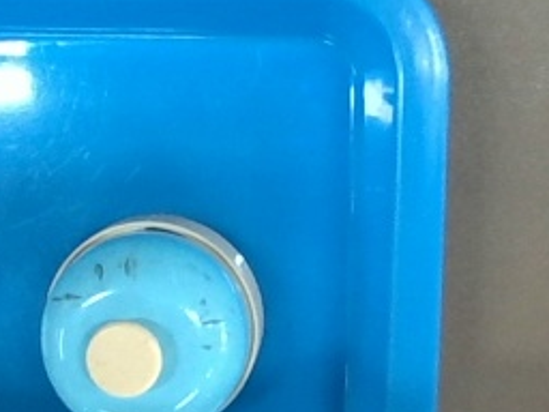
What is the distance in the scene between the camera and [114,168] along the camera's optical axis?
0.254 metres

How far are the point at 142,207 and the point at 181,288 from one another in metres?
0.043

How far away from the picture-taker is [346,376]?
253 mm

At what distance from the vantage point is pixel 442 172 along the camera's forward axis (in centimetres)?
21.7

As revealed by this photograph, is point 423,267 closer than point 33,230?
Yes

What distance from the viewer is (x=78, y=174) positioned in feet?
0.837

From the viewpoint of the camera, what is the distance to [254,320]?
0.240m

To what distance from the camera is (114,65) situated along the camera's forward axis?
0.250 metres

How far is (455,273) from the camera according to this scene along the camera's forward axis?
251mm

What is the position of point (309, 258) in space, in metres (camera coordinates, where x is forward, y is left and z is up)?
(0.251, -0.011, -0.016)

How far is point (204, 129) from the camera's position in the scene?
25.0 cm

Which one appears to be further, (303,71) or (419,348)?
(303,71)

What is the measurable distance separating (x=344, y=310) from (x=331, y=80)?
6.9 centimetres

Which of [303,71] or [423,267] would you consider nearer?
[423,267]

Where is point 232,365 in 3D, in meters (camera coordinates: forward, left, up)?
(0.228, 0.011, -0.043)

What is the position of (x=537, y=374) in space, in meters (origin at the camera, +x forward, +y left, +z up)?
(0.253, -0.080, -0.051)

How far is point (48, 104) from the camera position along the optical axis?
0.253 meters

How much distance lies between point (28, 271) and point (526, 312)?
153 mm

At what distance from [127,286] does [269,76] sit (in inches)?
2.96

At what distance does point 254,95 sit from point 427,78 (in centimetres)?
5.7

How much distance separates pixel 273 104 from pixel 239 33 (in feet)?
0.076
